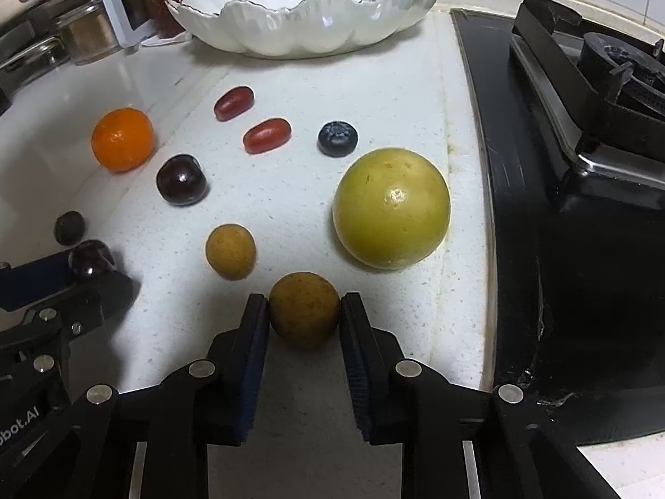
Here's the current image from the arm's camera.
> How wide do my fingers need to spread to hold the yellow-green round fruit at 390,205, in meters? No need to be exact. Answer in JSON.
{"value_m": 0.05}
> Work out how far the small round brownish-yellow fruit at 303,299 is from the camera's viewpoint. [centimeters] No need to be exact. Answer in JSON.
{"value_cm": 11}
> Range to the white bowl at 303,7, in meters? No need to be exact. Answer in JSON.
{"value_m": 0.21}
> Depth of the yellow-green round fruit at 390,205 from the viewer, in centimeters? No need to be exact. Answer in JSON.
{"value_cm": 12}
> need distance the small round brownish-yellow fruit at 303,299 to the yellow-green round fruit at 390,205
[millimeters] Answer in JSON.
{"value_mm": 44}
